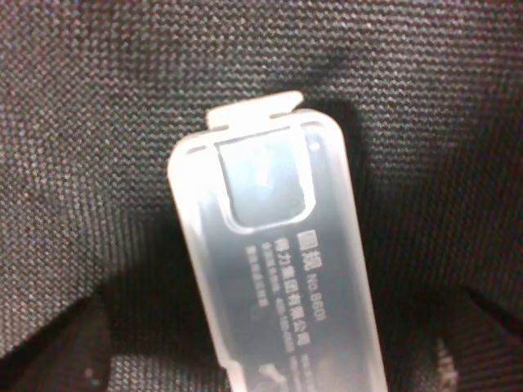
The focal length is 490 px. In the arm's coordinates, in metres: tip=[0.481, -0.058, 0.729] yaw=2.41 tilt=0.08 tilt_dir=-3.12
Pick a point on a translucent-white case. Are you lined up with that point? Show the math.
Translucent-white case: pixel (278, 270)
Spot straight below the gripper: (280, 319)
Gap right in the image ≈ -0.003 m
Gap up in the image ≈ 0.026 m
Image right, in the arm's axes = (cos(yaw), sin(yaw)) = (cos(2.41), sin(2.41)) = (-0.744, 0.668)
Image up, in the arm's axes = (-sin(yaw), cos(yaw)) = (-0.668, -0.744)
Move = gap right × image right + gap up × image up = -0.003 × (-0.744, 0.668) + 0.026 × (-0.668, -0.744) = (-0.015, -0.021) m
Goal = tip + move = (0.481, -0.058) + (-0.015, -0.021) = (0.466, -0.079) m
Distance to move = √((-0.015)² + (-0.021)²) = 0.026 m
Lined up (within 0.02 m)? 0.026 ≥ 0.02, so no
